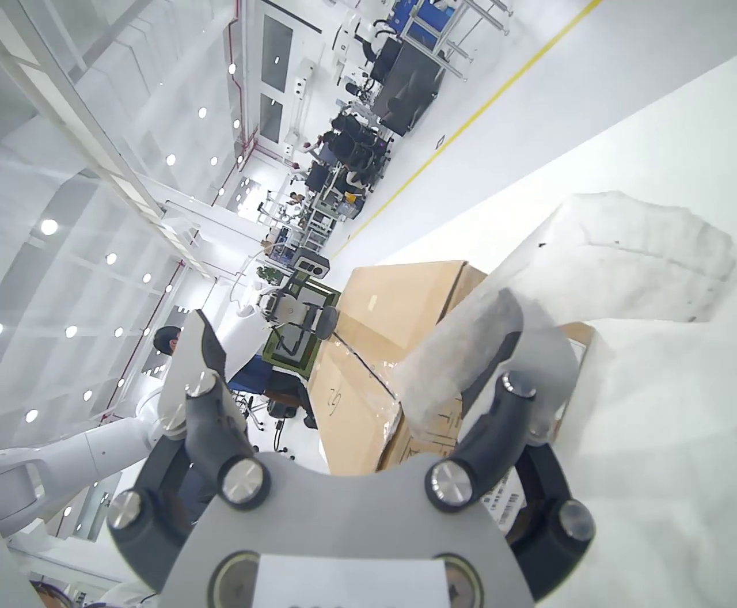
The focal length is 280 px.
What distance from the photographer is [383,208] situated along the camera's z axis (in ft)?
11.933

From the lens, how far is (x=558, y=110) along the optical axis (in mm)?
1350

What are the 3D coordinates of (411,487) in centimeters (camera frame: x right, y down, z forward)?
(1.2, 4.1, 5.5)

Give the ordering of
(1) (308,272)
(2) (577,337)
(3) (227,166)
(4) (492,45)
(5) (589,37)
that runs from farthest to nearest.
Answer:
(3) (227,166), (4) (492,45), (5) (589,37), (1) (308,272), (2) (577,337)

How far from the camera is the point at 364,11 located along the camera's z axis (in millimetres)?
3677

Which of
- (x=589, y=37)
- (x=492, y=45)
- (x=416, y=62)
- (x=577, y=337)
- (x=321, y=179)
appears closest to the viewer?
(x=577, y=337)

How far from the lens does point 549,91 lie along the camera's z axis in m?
1.481

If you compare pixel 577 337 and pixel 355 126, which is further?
pixel 355 126

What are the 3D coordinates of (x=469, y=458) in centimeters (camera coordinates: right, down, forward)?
(2.6, 3.8, 6.0)

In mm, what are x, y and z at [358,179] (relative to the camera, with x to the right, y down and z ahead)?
(22, -1846, 4491)

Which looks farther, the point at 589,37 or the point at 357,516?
the point at 589,37

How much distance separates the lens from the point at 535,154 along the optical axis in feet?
4.589

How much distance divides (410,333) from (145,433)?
54.0cm

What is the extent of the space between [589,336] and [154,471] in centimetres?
32.7

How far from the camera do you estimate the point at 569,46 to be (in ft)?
4.747

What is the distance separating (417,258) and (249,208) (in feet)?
18.775

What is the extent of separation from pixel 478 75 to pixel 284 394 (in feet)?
11.201

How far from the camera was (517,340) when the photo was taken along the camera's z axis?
0.080 meters

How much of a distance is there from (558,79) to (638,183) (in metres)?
1.869

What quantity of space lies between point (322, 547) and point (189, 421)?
0.157ft

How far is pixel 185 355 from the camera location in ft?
0.309

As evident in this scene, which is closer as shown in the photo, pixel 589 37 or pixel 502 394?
pixel 502 394

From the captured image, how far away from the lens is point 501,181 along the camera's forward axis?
5.181 ft
